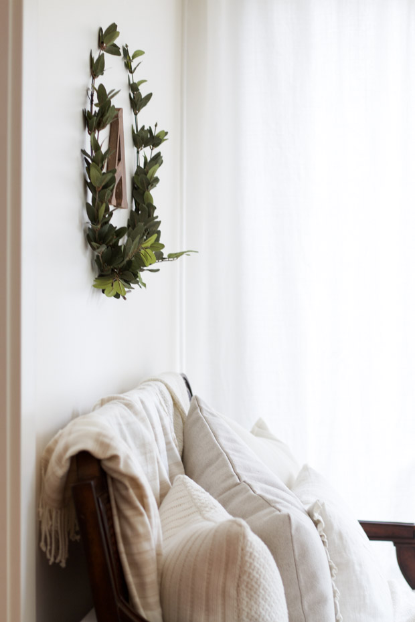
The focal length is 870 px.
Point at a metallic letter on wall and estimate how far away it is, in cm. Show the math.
Pixel: (118, 160)
Opposite edges: (117, 108), (119, 206)
Apparent span = √((119 - 117)² + (206 - 108)²) = 98 px
Physical span ≈ 19.9 cm
Depth = focal length × physical span / apparent span = 870 × 19.9 / 98 = 176.7 cm
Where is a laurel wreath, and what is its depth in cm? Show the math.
Pixel: (102, 182)
Opposite edges: (114, 23), (124, 298)
Apparent span = √((124 - 114)² + (298 - 23)²) = 275 px
Physical span ≈ 53.4 cm
Depth = focal length × physical span / apparent span = 870 × 53.4 / 275 = 168.9 cm
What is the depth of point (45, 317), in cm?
141.6
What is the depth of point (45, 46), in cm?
142.2
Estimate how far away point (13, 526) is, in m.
1.31
